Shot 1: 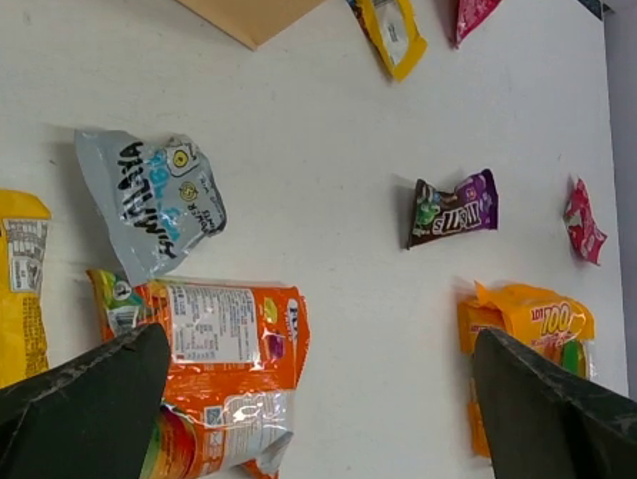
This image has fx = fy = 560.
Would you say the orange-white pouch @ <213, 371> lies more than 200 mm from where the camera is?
yes

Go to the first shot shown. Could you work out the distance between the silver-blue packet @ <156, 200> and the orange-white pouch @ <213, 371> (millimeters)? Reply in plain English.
It's about 104 mm.

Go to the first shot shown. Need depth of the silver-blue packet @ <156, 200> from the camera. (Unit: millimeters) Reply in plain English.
Around 332 mm.

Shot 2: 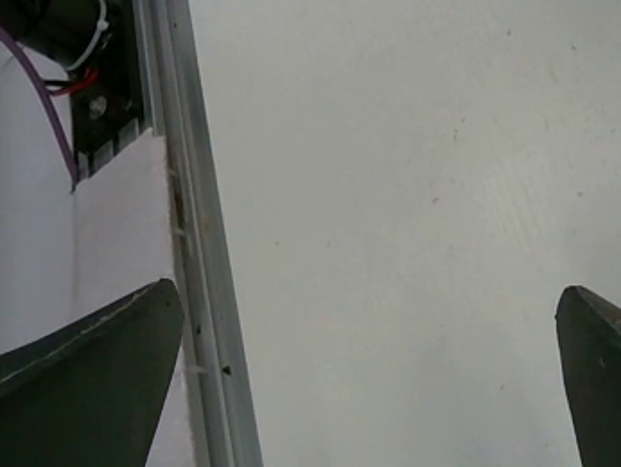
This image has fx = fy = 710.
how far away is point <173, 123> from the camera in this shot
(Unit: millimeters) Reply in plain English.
510 mm.

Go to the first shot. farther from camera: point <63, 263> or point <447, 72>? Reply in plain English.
Point <447, 72> is the farther one.

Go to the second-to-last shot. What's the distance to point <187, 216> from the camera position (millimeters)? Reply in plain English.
347 mm or so.

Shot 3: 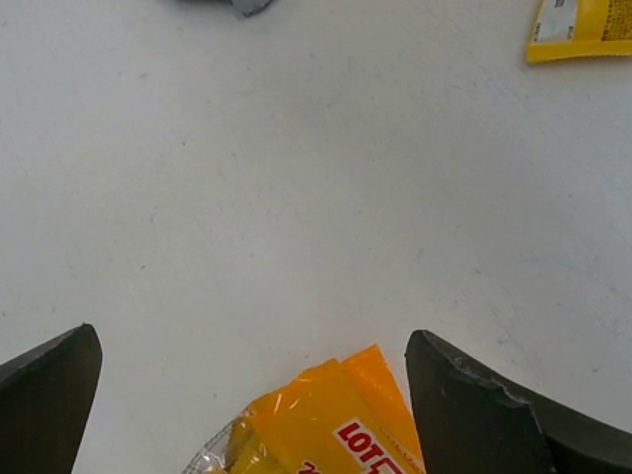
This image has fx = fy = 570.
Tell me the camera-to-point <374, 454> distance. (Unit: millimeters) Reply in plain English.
Approximately 241 mm.

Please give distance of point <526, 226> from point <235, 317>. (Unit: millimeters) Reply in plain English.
Looks like 175 mm.

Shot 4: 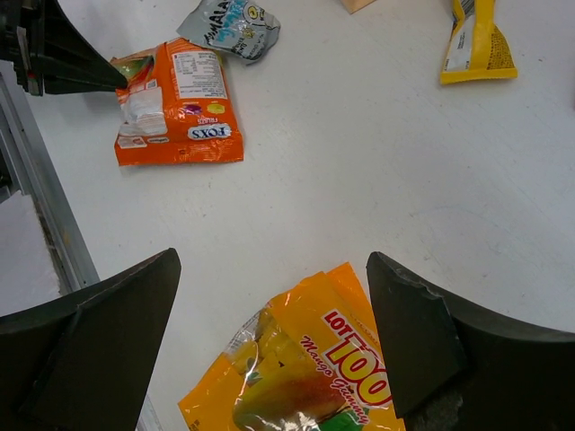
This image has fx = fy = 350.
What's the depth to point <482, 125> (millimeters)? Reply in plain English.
Somewhere near 323 mm.

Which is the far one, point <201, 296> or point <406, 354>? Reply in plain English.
The more distant is point <201, 296>.

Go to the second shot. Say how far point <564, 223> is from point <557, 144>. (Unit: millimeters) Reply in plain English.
Straight line: 37 mm.

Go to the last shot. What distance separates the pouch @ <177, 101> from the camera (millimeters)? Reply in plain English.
I'd estimate 361 mm.

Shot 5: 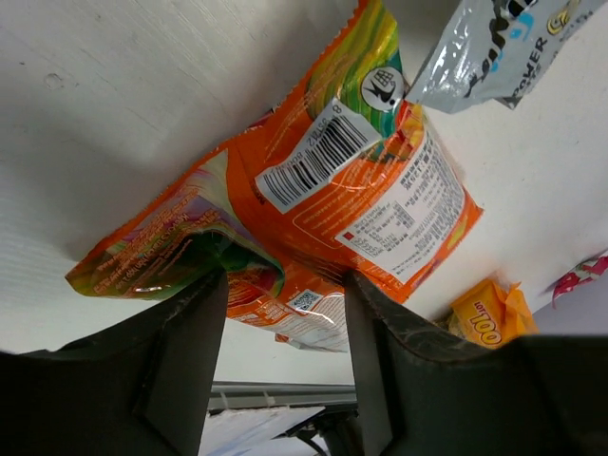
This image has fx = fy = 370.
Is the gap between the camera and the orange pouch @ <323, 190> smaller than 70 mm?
no

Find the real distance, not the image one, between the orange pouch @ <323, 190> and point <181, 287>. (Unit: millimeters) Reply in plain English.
Close to 63 mm.

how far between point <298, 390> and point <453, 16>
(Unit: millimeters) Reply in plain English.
Approximately 386 mm.

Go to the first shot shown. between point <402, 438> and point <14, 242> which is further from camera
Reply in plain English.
My answer is point <402, 438>.

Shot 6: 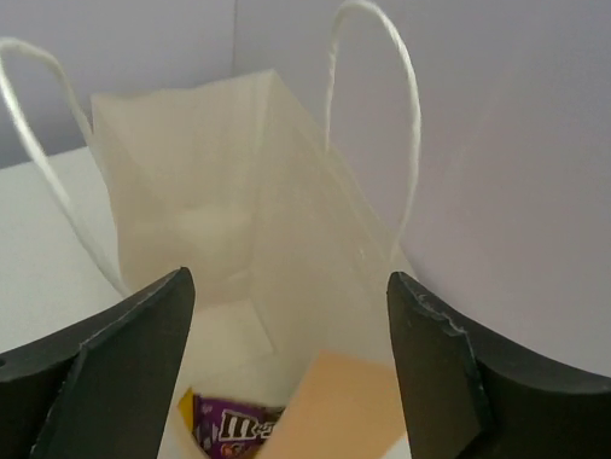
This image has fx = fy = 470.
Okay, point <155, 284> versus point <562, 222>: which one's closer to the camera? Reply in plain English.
point <155, 284>

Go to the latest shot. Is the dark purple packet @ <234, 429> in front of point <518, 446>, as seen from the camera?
no

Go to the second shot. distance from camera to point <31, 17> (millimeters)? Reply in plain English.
It's roughly 536 mm from the lens.

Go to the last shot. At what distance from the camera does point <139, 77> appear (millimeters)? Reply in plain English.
632 mm from the camera.

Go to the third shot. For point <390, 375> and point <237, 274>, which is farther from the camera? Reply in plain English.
Point <237, 274> is deeper.

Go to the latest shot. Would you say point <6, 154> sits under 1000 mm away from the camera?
yes

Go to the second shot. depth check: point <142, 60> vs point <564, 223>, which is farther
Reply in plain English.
Point <142, 60>, it's more distant.

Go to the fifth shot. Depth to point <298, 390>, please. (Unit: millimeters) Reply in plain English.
Roughly 403 mm.

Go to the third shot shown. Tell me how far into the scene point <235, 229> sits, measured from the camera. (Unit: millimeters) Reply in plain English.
Approximately 359 mm.

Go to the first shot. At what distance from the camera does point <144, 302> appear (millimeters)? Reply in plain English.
About 309 mm from the camera.

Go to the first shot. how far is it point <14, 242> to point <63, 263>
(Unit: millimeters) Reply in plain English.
It's about 36 mm.

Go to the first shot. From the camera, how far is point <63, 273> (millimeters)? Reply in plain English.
Around 317 mm.

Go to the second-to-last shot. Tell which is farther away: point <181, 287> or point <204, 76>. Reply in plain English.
My answer is point <181, 287>.

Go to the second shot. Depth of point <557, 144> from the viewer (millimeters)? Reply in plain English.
298 mm from the camera.

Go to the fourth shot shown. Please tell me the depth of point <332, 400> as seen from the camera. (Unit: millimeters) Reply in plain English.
Looks like 236 mm.

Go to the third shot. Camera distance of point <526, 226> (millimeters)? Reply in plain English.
Looks like 331 mm.

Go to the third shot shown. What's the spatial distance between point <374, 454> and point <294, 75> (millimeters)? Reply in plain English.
254 mm

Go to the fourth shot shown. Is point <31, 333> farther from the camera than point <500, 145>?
no

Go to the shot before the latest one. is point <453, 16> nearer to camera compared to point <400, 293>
yes

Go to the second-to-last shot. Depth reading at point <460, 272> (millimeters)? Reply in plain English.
Depth: 327 mm.

